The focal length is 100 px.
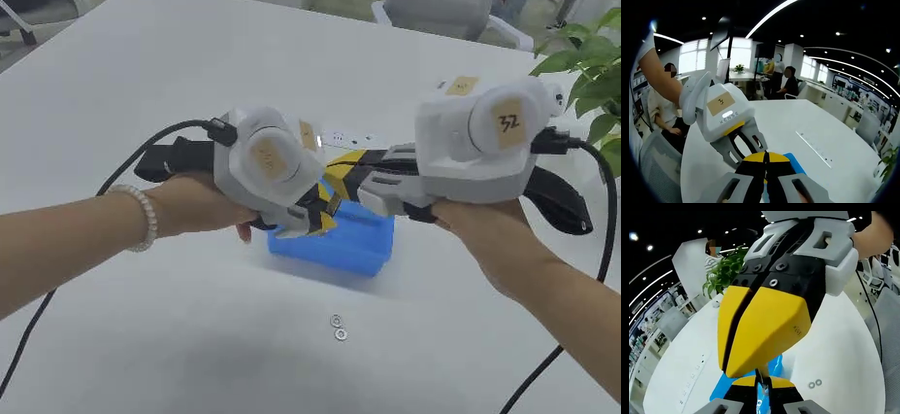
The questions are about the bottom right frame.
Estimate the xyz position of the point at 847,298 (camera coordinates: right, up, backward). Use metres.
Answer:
(0.389, 0.081, -0.368)

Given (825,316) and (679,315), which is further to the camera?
(679,315)

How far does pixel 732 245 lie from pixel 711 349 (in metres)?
4.502

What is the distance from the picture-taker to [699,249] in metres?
2.051

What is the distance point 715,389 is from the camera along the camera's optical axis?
0.156 m

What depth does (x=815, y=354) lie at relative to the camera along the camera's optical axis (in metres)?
0.224

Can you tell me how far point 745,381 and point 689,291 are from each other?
3.540 metres

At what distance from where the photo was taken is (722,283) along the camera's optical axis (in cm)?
51.2

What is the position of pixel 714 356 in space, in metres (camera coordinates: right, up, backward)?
(-0.184, -0.157, -0.316)

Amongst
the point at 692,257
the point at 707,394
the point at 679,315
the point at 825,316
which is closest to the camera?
the point at 707,394

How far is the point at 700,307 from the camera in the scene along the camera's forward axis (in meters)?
2.667

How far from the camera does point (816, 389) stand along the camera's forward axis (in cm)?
14.9

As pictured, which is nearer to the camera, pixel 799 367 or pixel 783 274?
pixel 783 274

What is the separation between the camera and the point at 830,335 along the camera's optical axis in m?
0.251

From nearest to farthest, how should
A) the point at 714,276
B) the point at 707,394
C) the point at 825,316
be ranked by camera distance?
the point at 707,394 → the point at 825,316 → the point at 714,276

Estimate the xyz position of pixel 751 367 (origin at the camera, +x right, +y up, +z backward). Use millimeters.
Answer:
(-6, -25, -41)

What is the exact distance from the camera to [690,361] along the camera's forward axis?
0.325m

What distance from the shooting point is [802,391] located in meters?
0.157

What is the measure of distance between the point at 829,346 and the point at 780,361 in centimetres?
14.6

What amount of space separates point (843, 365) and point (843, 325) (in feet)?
0.479

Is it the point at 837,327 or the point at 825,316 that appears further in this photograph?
the point at 825,316

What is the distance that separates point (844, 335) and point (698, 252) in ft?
10.721

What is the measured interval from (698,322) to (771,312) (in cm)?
76.7
